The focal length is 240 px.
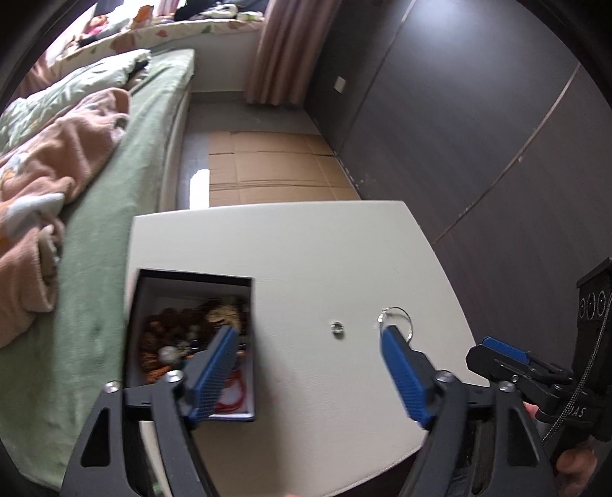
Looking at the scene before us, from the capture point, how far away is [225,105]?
1.271 metres

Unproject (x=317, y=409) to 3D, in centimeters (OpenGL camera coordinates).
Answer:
(0.9, -14.1, -20.0)

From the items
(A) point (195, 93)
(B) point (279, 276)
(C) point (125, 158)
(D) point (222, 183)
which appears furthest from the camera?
(A) point (195, 93)

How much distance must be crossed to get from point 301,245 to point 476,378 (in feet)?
1.067

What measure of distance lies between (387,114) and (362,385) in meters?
0.996

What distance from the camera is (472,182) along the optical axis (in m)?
0.548

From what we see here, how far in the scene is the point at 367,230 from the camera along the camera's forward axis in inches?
13.37

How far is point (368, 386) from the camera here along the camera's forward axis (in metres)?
0.225

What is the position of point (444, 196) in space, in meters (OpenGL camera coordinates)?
(0.448, 0.226, -0.656)

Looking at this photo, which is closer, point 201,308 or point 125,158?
point 201,308

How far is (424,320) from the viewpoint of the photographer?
28.6cm

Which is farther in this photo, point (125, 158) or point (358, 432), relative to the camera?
point (125, 158)

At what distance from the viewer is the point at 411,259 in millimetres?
334

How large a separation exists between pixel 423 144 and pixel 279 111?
113.1cm

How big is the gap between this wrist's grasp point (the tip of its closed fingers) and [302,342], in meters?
0.112

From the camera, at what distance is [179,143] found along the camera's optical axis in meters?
0.770

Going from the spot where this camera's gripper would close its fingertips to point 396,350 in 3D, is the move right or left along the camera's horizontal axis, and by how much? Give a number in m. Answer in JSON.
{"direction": "right", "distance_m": 0.039}

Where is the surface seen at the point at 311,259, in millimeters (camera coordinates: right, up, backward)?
(5, 8, -288)

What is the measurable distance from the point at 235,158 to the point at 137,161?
79.1 centimetres

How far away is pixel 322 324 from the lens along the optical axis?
0.250 m

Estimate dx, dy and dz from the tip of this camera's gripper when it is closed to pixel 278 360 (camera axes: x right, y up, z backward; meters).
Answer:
(-0.029, -0.058, -0.086)

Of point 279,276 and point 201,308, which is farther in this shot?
point 279,276

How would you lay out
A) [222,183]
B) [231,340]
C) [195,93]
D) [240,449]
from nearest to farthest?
1. [231,340]
2. [240,449]
3. [222,183]
4. [195,93]

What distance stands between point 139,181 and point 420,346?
477 millimetres

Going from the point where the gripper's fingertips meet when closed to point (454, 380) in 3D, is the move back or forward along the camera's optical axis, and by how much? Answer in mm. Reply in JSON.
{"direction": "back", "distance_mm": 63}

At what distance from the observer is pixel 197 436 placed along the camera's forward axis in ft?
0.505

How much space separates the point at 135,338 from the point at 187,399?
13.0cm
